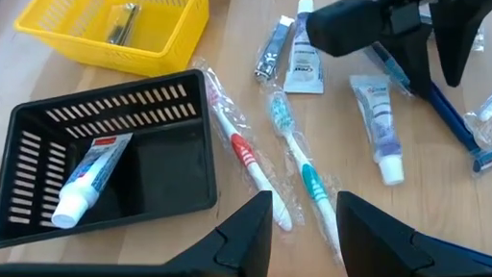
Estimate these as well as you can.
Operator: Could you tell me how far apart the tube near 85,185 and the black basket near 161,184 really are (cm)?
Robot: about 6.1 cm
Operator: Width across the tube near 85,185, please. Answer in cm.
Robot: about 2.6 cm
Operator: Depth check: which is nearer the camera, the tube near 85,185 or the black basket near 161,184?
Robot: the tube
